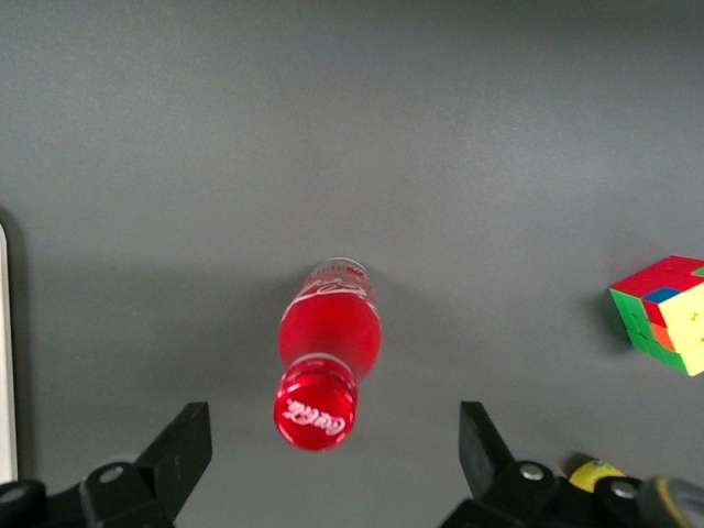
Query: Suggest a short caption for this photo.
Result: Gripper approaching objects on grey surface
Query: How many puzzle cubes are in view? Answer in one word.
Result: One
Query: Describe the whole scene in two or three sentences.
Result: A red bottle with white lettering stands on a plain grey surface, seen from above, with a multicoloured puzzle cube off to the right. Two black gripper fingers reach in from the bottom corners, and a small yellow object is partly hidden behind the right one. The edge of something pale shows at the far left.
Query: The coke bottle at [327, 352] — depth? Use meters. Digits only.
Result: 0.160
